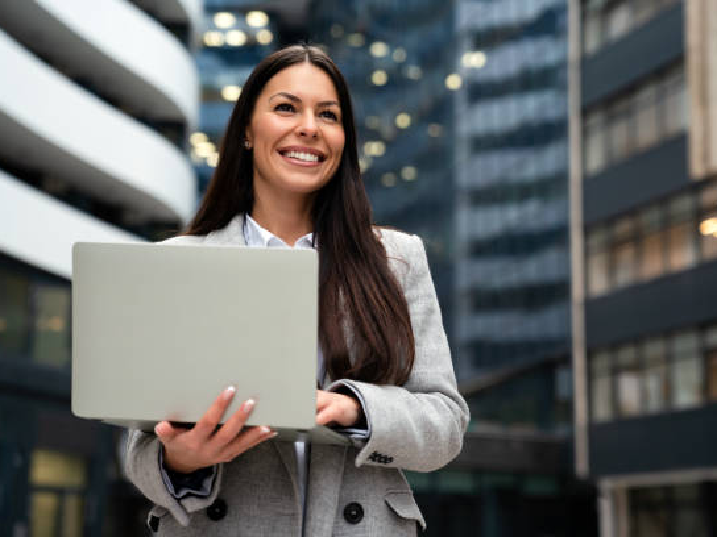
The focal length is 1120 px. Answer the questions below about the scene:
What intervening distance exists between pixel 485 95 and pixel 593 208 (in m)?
11.8

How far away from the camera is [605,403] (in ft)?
103

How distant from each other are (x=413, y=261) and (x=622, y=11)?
29781 mm

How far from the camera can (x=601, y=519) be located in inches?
1232

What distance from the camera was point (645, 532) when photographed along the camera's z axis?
1155 inches

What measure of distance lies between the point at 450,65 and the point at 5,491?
29759mm

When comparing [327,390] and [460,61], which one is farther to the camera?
[460,61]

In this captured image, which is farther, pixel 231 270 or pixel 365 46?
pixel 365 46

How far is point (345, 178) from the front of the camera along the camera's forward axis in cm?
279

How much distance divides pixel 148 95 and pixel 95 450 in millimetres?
9206

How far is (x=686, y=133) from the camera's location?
88.8ft

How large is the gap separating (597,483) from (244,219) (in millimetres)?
31458

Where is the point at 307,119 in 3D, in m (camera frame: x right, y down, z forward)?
(-0.12, -0.36, 2.66)

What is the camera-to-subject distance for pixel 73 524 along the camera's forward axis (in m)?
24.0

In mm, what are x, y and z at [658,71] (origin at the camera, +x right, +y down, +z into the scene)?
(7686, -5051, 28562)

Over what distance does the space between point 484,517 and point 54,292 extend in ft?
61.2

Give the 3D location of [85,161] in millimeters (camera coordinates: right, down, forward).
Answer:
(-5923, -2326, 24237)

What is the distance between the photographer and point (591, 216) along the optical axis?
32.2m

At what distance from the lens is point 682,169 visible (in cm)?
2745

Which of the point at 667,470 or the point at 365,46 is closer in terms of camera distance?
the point at 667,470

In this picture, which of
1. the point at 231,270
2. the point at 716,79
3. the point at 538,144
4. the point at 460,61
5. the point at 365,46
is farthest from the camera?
the point at 365,46

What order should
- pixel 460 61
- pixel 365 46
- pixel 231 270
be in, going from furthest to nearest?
1. pixel 365 46
2. pixel 460 61
3. pixel 231 270

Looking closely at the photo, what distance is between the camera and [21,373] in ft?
72.6
